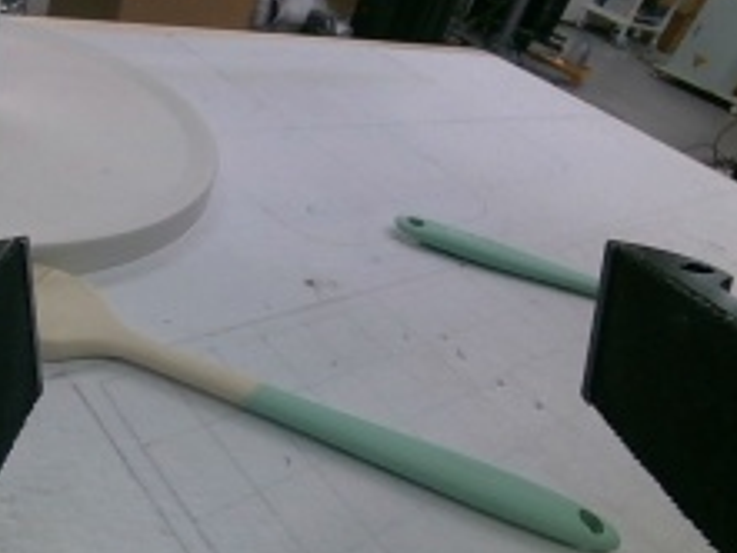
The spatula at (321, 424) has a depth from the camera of 203 millimeters.
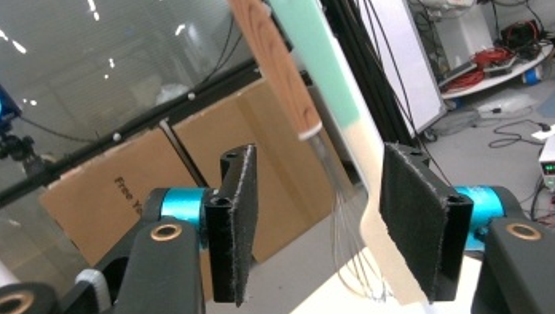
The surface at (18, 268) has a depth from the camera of 2220 millimeters.
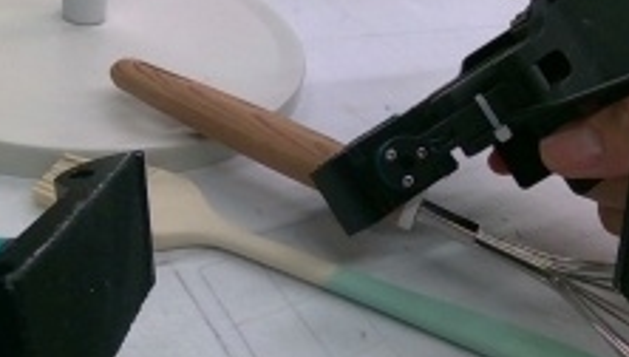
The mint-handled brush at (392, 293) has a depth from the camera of 197 millimeters.
